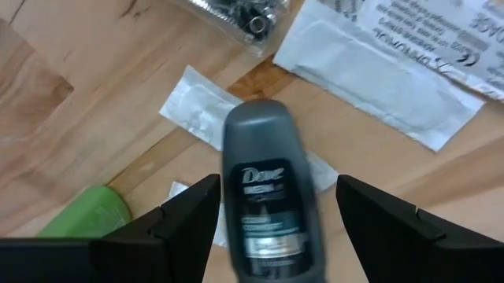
Q: How should I move — left/right, up/down — so the gripper aims at the dark grey deodorant stick, in mm?
A: left by 3 millimetres / down by 7 millimetres
